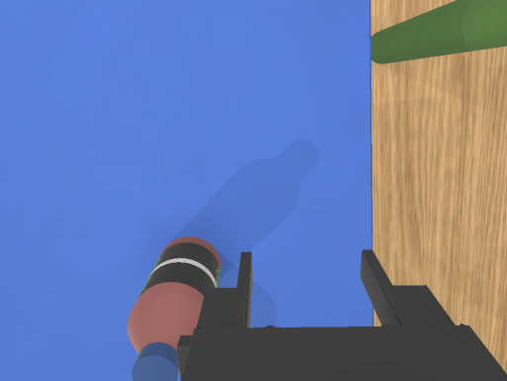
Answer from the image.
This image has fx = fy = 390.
How far forward, along the gripper's axis, is pixel (327, 77) from the tips of the jaws (centimeters)? Format: JSON
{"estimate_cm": 22}
How far forward, along the gripper's axis, is the bottle at (170, 306) from the tips of the jaws (centimeters)? Format: JSON
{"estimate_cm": 8}
How far forward, along the gripper's axis, is pixel (259, 11) from the tips of the jaws (centimeters)? Format: JSON
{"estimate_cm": 22}
